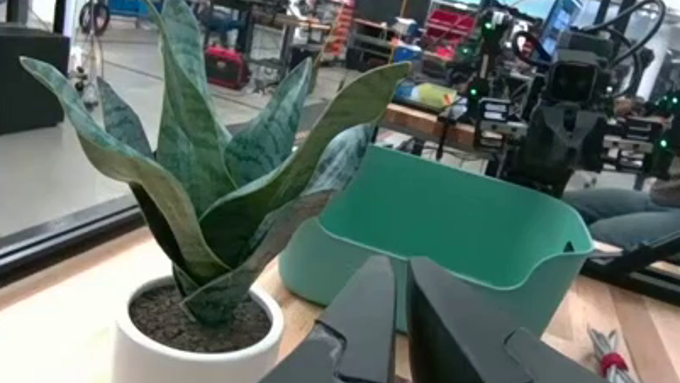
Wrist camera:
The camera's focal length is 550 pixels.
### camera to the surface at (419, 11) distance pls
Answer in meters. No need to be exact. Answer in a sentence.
Seen from the camera, the surface at (419, 11) lies at a depth of 4.95 m.

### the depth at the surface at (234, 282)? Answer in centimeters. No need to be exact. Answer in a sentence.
The surface at (234, 282) sits 29 cm from the camera.

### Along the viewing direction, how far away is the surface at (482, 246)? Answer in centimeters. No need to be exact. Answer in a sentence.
The range from the camera to the surface at (482, 246) is 61 cm.

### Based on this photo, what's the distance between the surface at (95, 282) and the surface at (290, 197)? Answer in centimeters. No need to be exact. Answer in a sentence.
The surface at (95, 282) and the surface at (290, 197) sit about 26 cm from each other.

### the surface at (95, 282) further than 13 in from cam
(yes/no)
yes

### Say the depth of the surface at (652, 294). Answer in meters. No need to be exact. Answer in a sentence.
The surface at (652, 294) is at a depth of 0.69 m.

